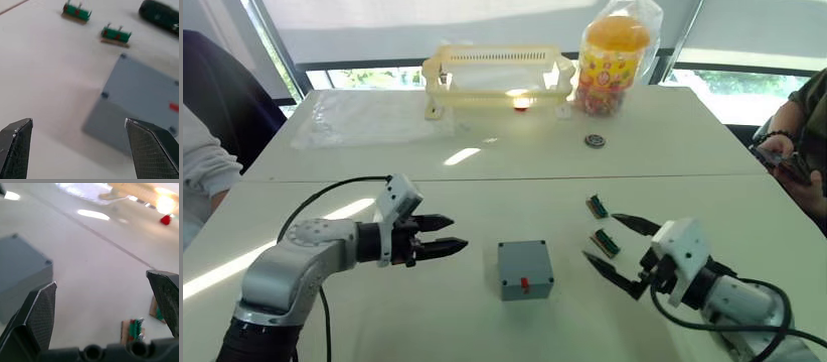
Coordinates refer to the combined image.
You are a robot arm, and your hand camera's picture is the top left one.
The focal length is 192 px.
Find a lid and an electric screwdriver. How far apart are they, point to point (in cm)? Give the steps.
Lid: pixel (143, 89), depth ≈ 17.2 cm
Electric screwdriver: pixel (161, 18), depth ≈ 37.2 cm
Offset in the image plane ≈ 20.2 cm
Depth offset = 37.2 − 17.2 = 20.0 cm
Straight-line distance = √(offset in the image plane² + depth offset²) = √(20.2² + 20.0²) = 28.4 cm
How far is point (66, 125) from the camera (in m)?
0.198
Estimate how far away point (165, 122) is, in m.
0.155
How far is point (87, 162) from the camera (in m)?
0.178
